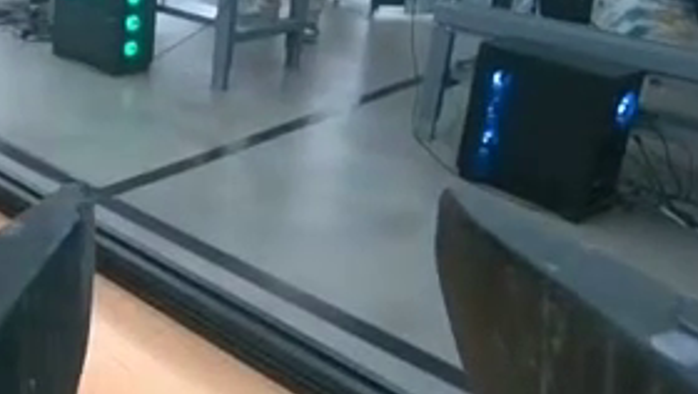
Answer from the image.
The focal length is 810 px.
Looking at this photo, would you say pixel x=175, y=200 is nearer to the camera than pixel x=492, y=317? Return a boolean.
false
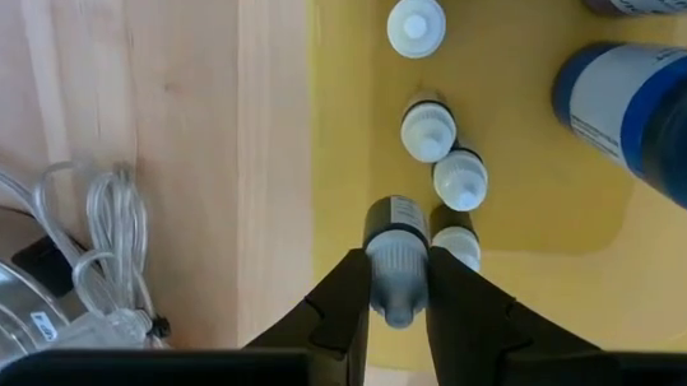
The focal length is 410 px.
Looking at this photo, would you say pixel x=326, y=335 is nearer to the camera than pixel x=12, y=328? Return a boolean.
true
